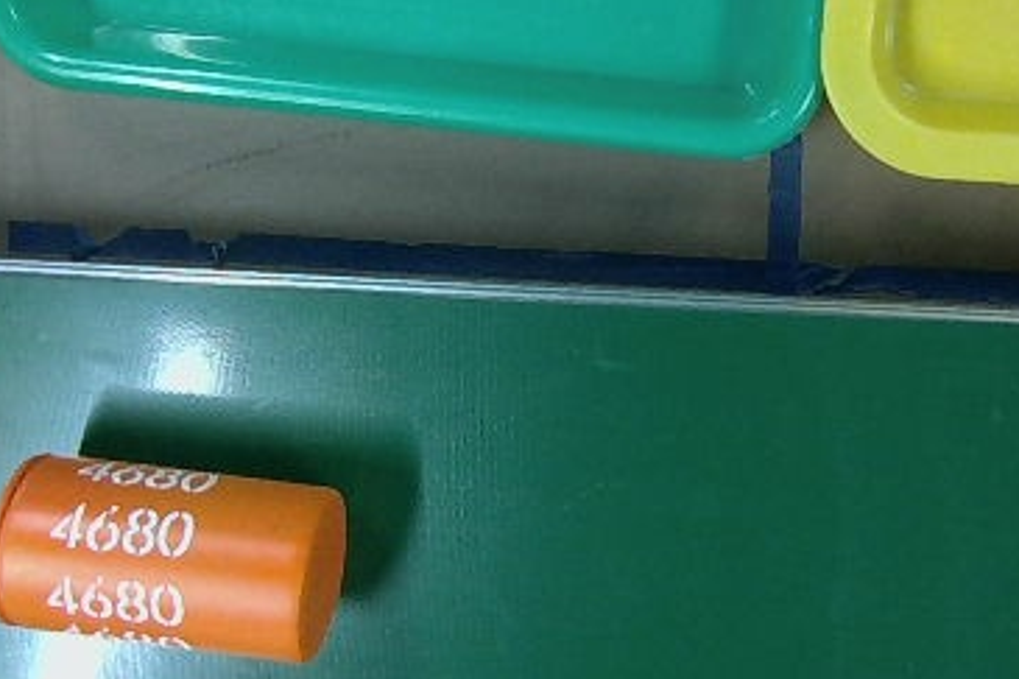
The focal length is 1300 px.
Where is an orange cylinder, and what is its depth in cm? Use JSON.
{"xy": [138, 551], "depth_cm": 32.4}
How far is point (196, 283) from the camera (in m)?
0.345
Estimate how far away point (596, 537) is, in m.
0.350
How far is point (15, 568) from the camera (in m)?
0.323
